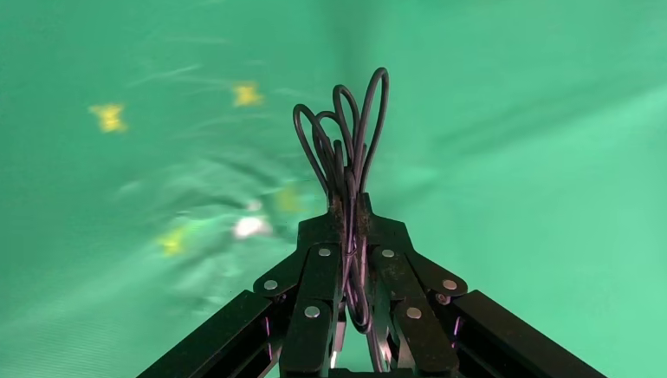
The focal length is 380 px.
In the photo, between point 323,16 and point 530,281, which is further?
point 530,281

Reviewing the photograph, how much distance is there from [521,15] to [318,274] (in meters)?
0.23

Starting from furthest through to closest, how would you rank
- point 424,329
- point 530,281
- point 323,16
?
point 530,281
point 323,16
point 424,329

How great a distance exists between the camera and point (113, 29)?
0.18 meters

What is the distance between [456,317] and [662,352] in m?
0.32

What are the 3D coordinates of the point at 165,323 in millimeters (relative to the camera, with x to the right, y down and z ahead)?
(-86, 69, 188)

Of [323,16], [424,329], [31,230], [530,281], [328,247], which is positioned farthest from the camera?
[530,281]

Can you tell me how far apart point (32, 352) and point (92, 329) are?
2.7 centimetres

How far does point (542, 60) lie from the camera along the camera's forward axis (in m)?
0.25

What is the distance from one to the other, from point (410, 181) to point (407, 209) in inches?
0.65

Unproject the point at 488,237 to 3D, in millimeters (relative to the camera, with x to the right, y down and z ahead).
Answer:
(99, 31, 242)

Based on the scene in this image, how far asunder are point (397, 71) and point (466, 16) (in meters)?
0.06

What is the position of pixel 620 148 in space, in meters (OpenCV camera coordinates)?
(0.204, -0.028, 0.272)

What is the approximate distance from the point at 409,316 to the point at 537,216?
205 millimetres

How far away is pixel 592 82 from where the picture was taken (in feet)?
0.87

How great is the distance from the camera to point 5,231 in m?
0.17

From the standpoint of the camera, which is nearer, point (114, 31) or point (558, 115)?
point (114, 31)

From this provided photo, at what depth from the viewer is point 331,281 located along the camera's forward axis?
0.10 metres

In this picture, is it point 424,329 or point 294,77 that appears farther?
point 294,77

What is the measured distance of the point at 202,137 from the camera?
189 mm

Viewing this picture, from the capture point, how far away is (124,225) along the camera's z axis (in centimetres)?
18.0

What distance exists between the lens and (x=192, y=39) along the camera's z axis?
7.33 inches

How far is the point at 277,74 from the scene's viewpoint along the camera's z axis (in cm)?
20.0
